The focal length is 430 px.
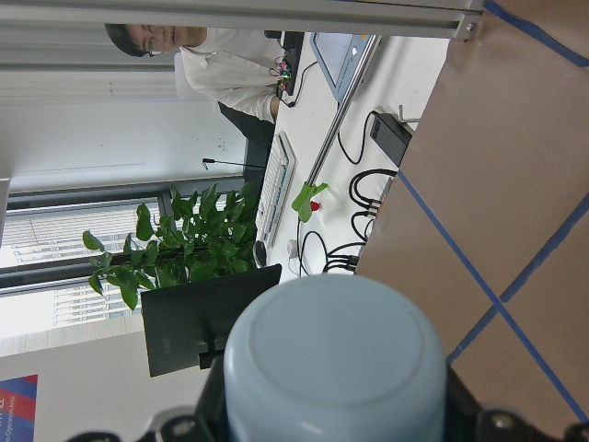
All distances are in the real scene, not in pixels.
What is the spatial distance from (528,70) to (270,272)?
702 mm

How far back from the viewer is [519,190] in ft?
1.439

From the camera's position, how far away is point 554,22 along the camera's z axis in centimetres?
38.2

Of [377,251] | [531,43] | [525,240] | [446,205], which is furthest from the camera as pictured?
[377,251]

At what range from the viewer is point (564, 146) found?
0.388m

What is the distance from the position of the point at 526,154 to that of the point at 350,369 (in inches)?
15.66

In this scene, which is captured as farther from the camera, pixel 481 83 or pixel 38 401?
pixel 38 401

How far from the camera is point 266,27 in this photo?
0.383m

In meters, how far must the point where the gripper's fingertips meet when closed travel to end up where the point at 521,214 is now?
0.363

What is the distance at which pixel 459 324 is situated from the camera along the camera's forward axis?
54.7 centimetres

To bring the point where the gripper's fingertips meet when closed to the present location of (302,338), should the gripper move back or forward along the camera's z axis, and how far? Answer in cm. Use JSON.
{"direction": "back", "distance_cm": 4.3}

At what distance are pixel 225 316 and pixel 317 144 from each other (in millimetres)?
484

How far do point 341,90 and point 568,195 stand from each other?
0.547m

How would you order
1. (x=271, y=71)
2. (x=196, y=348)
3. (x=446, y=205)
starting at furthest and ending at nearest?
(x=271, y=71)
(x=196, y=348)
(x=446, y=205)

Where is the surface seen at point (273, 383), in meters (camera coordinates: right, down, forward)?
(-0.006, 0.040, 0.106)

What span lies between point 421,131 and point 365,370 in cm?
50.9

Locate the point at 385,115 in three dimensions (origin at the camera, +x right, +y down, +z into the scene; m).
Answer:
(0.155, -0.184, 0.749)

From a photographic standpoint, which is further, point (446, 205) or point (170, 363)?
point (170, 363)

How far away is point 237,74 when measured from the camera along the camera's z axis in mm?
1517

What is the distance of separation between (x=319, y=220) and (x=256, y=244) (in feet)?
1.784

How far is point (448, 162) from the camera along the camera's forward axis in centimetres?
53.0

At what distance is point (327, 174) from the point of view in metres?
1.030

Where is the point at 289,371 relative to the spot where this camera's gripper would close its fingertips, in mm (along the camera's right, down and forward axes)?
(-14, -20, -52)

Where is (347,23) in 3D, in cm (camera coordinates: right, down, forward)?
(4.8, -18.6, 40.3)

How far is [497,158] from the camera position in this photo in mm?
460

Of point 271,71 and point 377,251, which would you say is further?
point 271,71

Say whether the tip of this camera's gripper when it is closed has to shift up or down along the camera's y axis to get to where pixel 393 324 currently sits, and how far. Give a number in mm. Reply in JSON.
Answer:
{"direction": "up", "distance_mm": 28}
